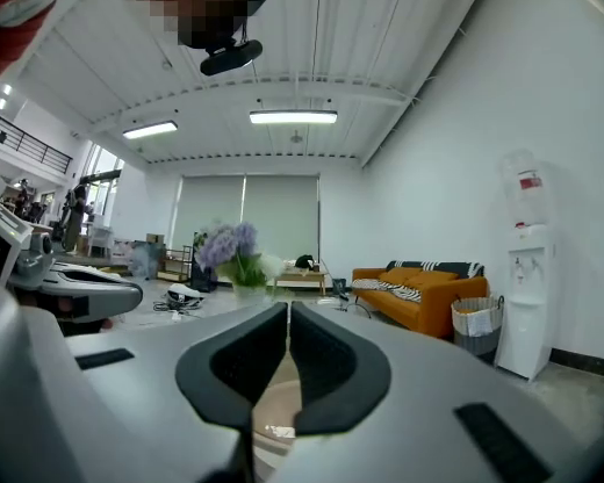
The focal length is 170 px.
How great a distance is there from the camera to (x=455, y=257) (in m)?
1.415

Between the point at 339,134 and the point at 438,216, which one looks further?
the point at 339,134

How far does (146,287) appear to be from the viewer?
2319 mm

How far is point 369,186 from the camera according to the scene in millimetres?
3372

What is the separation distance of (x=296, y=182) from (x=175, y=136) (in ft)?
8.635

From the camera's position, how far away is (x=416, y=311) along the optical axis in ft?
3.746

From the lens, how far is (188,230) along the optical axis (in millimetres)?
3513

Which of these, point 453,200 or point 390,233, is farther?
point 390,233

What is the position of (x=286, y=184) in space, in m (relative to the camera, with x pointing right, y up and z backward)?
(-0.332, 1.225, -3.594)

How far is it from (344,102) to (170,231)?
13.963 ft

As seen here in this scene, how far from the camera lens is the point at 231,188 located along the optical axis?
3586 mm

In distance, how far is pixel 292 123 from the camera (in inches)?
96.35

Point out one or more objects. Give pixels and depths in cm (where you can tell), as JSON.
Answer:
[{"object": "water dispenser", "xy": [524, 271]}, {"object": "orange sofa", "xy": [424, 287], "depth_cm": 107.9}]

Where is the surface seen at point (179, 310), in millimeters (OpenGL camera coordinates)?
(-1313, -789, -1637)

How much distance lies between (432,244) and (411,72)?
2060 mm

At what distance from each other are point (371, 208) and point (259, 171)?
245.9 cm

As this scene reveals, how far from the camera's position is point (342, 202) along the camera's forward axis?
3.492m
